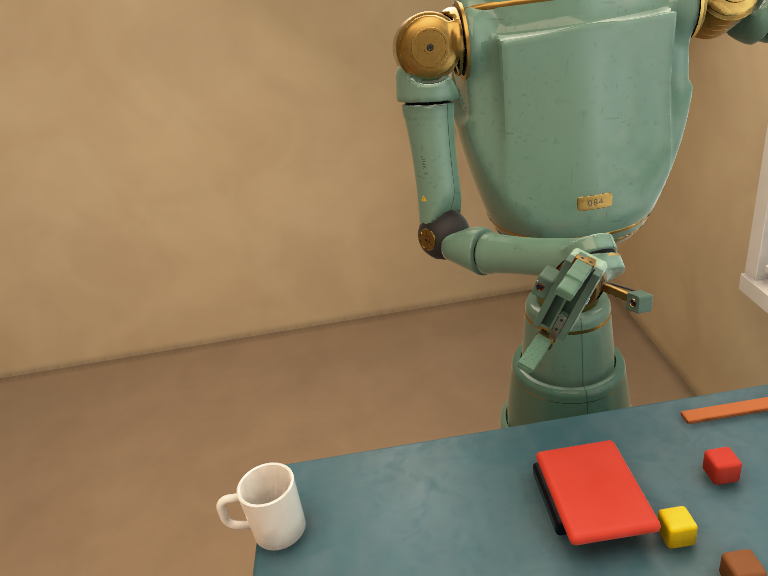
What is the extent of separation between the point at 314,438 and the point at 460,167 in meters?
1.272

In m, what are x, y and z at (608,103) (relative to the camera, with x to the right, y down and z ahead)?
(0.360, -0.296, 1.003)

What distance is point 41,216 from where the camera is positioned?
2.635 m

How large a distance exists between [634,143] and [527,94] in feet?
0.665

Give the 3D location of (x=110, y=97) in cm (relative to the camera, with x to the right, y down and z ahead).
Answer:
(-106.1, -73.9, 242.7)

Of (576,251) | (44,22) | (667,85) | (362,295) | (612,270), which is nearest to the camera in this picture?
(576,251)

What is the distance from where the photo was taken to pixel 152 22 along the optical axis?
7.585 feet

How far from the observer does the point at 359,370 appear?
2638 mm

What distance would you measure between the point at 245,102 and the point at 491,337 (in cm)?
140.6

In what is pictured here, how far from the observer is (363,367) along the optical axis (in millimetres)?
2652

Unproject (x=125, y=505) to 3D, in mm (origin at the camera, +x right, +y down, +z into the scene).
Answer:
(-893, 752, 2162)

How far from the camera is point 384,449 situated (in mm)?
973

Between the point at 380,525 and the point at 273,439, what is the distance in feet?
5.146

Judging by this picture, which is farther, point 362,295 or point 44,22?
point 362,295

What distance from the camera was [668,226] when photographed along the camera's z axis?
2214mm

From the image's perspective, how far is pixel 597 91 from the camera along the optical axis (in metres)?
0.994

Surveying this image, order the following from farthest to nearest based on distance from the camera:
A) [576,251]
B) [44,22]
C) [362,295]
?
1. [362,295]
2. [44,22]
3. [576,251]

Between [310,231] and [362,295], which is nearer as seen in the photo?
[310,231]

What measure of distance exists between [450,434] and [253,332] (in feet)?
3.907

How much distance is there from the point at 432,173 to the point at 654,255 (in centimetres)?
161.9

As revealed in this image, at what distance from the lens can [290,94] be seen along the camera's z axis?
2.474 meters

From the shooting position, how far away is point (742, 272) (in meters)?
1.804
